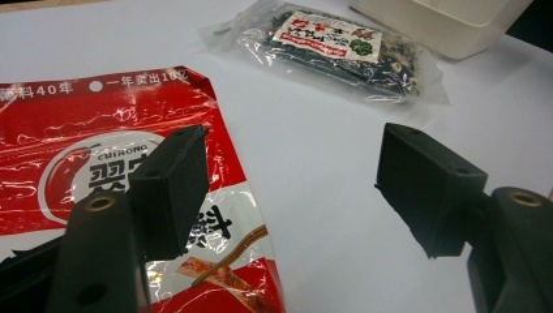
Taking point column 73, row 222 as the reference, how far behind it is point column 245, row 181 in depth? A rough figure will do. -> 13 centimeters.
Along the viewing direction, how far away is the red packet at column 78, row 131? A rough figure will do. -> About 18 centimeters.
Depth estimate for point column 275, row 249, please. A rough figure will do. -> It's roughly 18 centimeters from the lens.
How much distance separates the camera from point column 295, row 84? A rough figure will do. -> I'd say 30 centimeters.
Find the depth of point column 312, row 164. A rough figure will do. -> Close to 23 centimeters.
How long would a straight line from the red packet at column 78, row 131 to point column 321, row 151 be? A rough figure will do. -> About 18 centimeters.
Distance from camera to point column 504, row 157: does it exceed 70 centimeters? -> No.
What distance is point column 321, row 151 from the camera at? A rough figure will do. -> The depth is 24 centimeters.
